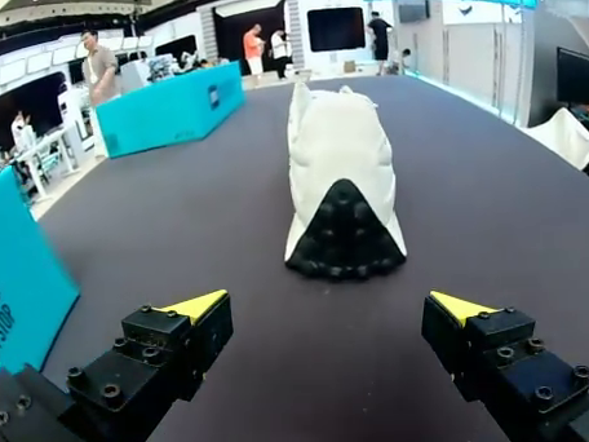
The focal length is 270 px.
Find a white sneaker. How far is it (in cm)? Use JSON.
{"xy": [344, 180], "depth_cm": 15.2}
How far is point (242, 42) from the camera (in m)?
5.16
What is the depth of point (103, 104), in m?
0.46
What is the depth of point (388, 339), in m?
0.14
